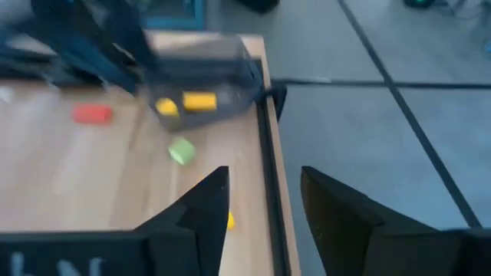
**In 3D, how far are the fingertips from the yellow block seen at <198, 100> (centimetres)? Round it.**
Measured at the fingertips, my distance to the yellow block seen at <198, 100> is 40 centimetres.

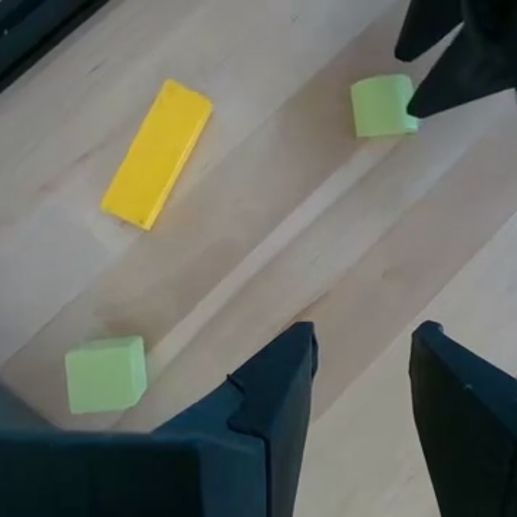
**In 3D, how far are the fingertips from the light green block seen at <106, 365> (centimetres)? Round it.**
Measured at the fingertips, my distance to the light green block seen at <106, 365> is 16 centimetres.

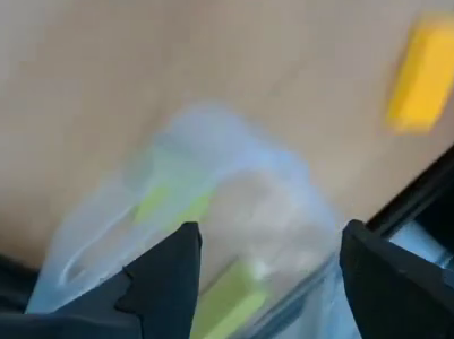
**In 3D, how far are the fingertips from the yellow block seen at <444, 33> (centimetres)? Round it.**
Measured at the fingertips, my distance to the yellow block seen at <444, 33> is 18 centimetres.

